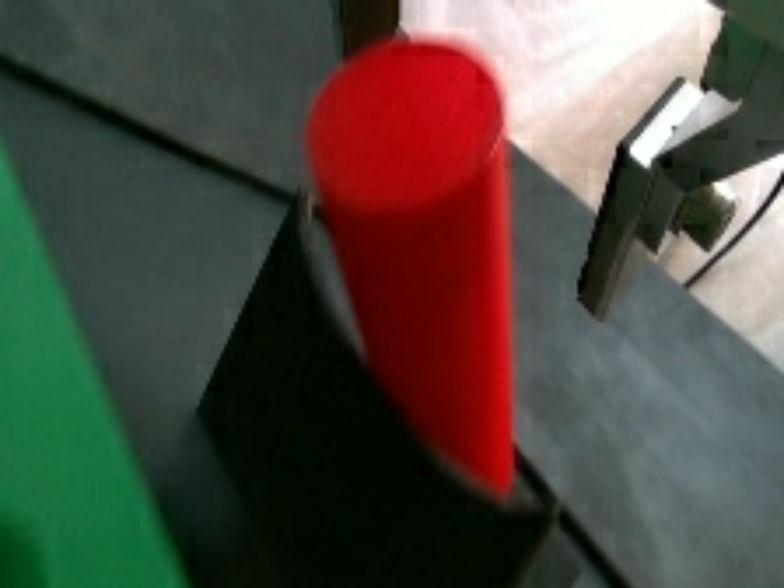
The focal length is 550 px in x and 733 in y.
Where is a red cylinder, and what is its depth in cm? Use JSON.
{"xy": [407, 141], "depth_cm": 12.7}
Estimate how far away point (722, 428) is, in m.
0.387
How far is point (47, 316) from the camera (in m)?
0.107
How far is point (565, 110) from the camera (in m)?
0.643
